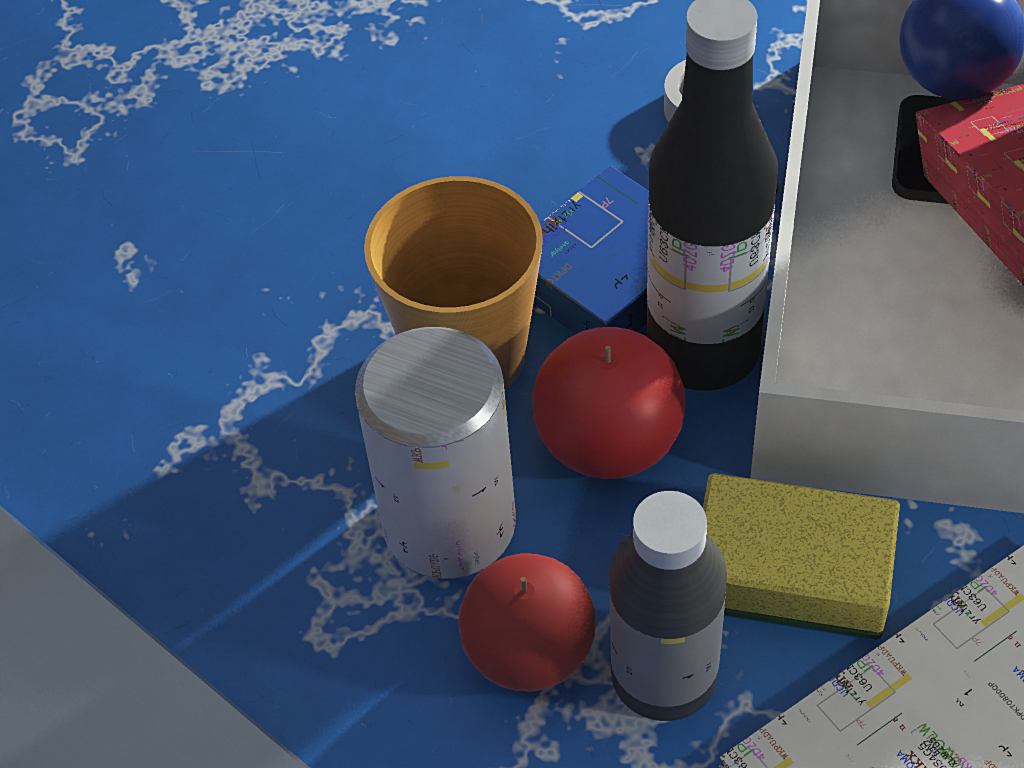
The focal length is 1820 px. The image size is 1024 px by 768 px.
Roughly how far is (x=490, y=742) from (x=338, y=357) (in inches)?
9.40

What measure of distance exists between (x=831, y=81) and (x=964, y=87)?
11.5 centimetres

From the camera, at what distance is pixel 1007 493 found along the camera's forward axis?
87.9 centimetres

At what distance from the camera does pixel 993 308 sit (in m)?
0.961

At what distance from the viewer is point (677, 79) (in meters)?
1.051

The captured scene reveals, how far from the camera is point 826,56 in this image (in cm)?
106.6

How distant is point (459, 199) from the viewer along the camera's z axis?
92.2cm

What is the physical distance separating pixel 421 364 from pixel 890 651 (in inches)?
10.00

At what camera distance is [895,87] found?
41.75 inches

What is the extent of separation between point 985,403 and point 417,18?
1.403ft

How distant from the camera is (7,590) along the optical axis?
879 millimetres

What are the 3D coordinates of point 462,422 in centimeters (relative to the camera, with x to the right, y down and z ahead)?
(-2.2, 1.7, 79.0)

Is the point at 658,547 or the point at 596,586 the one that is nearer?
the point at 658,547

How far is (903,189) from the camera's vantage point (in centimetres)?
100.4

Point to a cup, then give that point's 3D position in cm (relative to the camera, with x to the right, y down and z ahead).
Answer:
(459, 262), at (-2.8, -6.4, 95.2)

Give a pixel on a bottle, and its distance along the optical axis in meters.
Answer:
[667,609], 0.756 meters

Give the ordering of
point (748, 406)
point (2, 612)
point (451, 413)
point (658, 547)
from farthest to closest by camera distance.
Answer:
point (748, 406) > point (2, 612) > point (451, 413) > point (658, 547)

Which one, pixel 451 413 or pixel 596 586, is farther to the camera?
pixel 596 586

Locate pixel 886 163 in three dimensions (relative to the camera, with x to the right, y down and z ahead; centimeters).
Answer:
(21.1, -12.4, 102.6)
